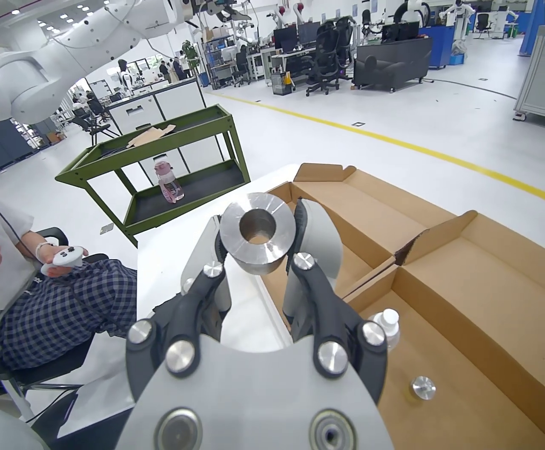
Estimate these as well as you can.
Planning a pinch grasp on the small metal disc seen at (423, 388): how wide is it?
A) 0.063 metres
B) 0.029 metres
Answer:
B)
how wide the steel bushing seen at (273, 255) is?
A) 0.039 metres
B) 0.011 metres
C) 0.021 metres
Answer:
A)
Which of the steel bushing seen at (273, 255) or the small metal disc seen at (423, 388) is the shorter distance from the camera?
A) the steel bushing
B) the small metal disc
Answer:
A)
